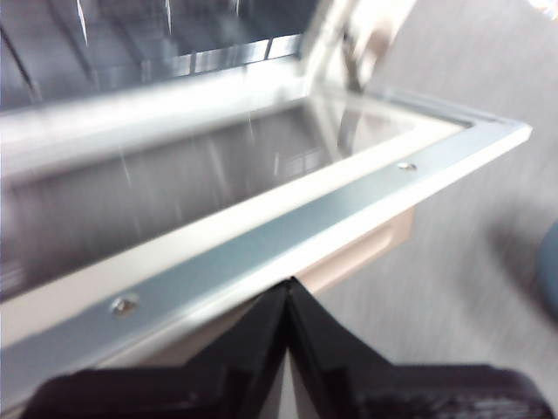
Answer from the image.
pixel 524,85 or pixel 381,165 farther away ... pixel 524,85
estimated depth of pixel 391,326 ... 255 mm
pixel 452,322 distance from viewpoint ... 270 mm
